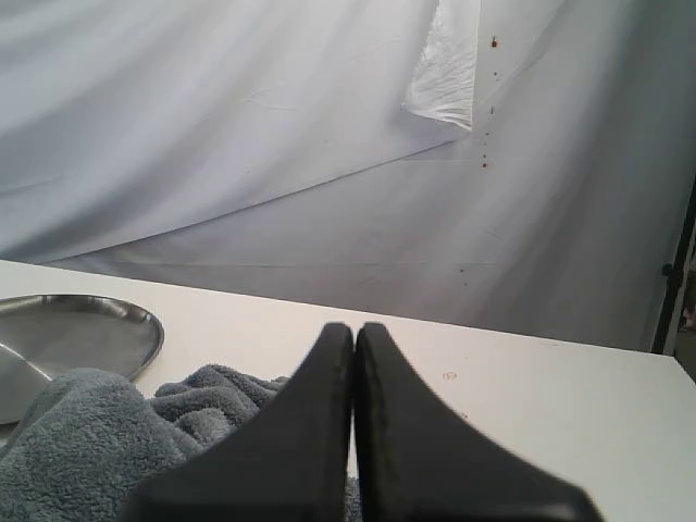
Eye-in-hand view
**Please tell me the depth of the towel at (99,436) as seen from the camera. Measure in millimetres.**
Close to 299 millimetres.

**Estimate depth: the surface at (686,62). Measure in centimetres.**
It's about 112.7 centimetres away.

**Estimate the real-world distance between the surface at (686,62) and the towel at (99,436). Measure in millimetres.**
Roughly 1277 millimetres in a straight line.

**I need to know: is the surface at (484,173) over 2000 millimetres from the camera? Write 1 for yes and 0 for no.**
0

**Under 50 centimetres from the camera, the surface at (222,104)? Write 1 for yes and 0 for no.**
0

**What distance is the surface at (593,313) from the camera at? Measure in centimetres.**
I'd estimate 127.8 centimetres.

